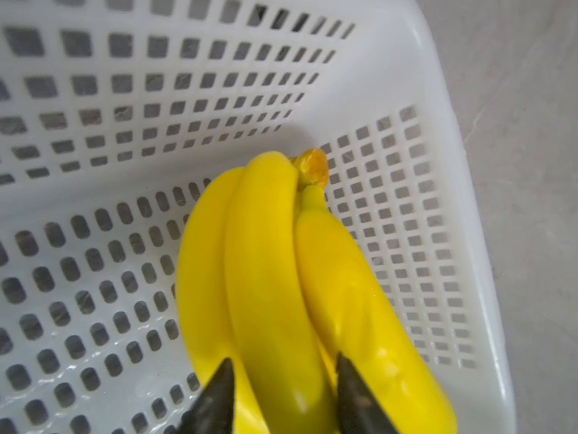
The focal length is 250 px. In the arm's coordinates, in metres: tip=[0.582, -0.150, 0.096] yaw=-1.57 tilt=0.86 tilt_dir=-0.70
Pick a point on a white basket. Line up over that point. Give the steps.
White basket: pixel (58, 271)
Where the gripper would land: (291, 369)
Error right in the image ≈ -0.075 m
Error up in the image ≈ 0.032 m
Image right, in the arm's axes = (cos(yaw), sin(yaw)) = (cos(-1.57), sin(-1.57)) = (0.001, -1.000)
Image up, in the arm's axes = (-sin(yaw), cos(yaw)) = (1.000, 0.001)
Move = error right × image right + error up × image up = -0.075 × (0.001, -1.000) + 0.032 × (1.000, 0.001) = (0.032, 0.075) m
Goal = tip + move = (0.582, -0.150) + (0.032, 0.075) = (0.614, -0.075) m
Length of the move = √(0.032² + 0.075²) = 0.082 m
Lined up to begin with (within 0.02 m)? 0.082 ≥ 0.02, so no
